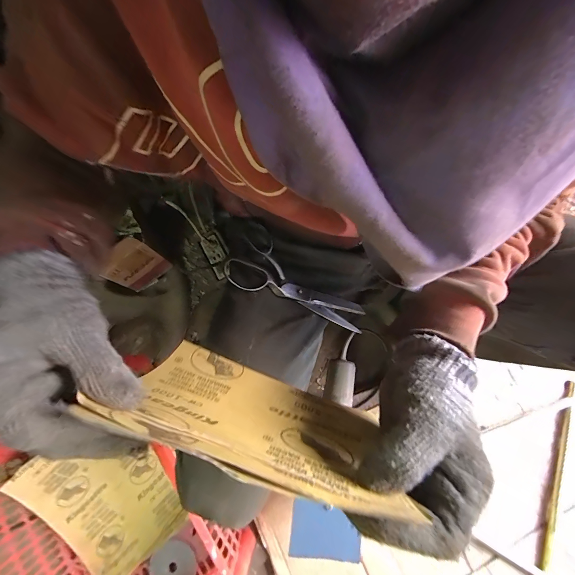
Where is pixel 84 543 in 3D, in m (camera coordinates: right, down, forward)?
(-0.371, 0.468, 0.533)

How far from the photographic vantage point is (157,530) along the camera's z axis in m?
0.523

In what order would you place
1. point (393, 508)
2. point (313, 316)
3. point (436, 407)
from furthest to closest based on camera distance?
point (313, 316) > point (436, 407) > point (393, 508)

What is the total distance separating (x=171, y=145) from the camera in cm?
31.8

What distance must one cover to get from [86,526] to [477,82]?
0.803 metres

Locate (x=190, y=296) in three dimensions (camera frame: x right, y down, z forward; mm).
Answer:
(-230, 22, 688)

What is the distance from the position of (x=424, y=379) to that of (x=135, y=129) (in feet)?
1.069

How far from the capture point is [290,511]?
0.572 metres

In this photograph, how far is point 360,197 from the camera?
0.125 metres

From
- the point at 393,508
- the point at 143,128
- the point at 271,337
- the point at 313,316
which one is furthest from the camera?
the point at 313,316

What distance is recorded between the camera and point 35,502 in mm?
528

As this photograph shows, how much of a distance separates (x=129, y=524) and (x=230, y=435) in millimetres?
532

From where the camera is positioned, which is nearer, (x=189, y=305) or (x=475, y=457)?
(x=475, y=457)

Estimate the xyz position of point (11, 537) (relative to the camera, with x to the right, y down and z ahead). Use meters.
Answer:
(-0.452, 0.409, 0.477)

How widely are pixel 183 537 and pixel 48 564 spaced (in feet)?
0.722

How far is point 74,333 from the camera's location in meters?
0.197

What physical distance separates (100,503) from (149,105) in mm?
680

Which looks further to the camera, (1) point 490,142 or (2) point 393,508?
(2) point 393,508

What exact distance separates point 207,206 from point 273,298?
1.396 feet

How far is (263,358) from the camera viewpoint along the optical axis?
35.7 cm

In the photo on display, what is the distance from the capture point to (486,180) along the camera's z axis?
111 mm

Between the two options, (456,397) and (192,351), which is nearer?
(456,397)

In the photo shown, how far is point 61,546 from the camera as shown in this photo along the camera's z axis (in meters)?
0.527
